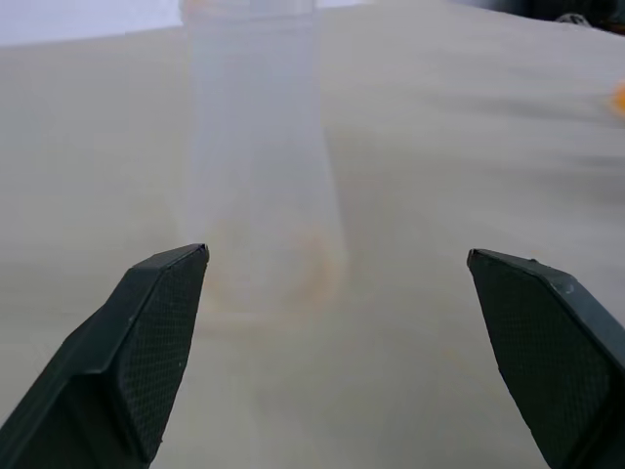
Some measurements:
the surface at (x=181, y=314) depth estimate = 8.1 cm.
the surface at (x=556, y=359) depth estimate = 6.6 cm.
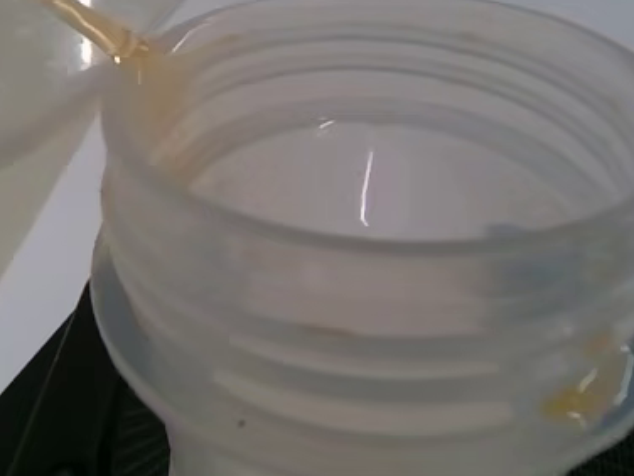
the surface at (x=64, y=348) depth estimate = 6.7 cm.
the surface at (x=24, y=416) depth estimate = 6.3 cm.
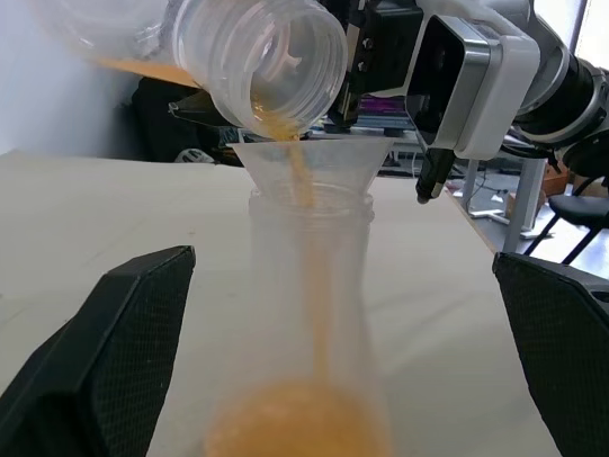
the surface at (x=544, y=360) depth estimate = 8.0 cm.
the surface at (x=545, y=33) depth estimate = 25.3 cm.
